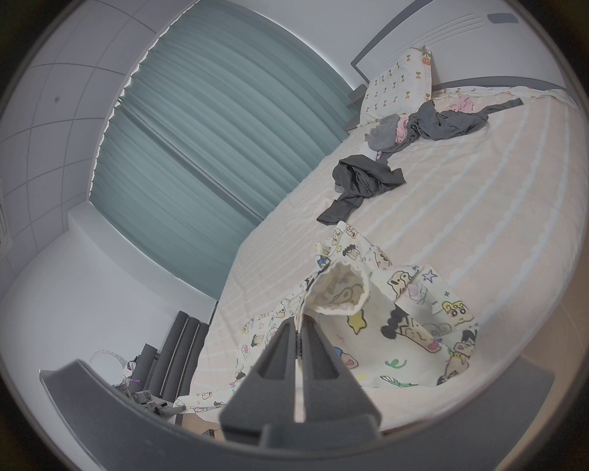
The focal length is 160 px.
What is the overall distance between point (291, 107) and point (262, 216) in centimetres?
117.7

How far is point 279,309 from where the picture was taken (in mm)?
464

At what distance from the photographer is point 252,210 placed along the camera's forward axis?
1.73 metres

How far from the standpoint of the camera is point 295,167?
60.80 inches

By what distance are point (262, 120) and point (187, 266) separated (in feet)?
7.04

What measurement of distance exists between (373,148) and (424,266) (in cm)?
53.1

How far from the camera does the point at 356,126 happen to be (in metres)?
1.19

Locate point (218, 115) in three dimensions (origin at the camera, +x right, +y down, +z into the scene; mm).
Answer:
(-741, -1169, 1223)

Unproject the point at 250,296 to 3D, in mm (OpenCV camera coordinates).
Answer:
(-199, 278, 685)

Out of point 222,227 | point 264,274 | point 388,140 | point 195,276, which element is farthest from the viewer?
point 195,276

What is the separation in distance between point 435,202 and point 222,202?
1.80 m

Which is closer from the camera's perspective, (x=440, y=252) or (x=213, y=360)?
(x=440, y=252)

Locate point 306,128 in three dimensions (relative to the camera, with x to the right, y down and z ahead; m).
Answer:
(0.120, -1.048, 1.370)

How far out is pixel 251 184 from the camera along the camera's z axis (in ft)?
5.23

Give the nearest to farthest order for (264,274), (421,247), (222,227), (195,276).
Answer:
(421,247) → (264,274) → (222,227) → (195,276)

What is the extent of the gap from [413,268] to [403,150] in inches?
19.15

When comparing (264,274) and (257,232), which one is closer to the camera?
(264,274)

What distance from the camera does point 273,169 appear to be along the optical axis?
1.54 m

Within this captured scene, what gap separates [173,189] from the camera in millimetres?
1536

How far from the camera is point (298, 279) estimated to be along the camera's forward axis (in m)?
0.50

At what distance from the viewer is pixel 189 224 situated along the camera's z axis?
1.77 m

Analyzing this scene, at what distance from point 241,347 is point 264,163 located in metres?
1.53

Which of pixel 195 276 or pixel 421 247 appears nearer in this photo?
pixel 421 247
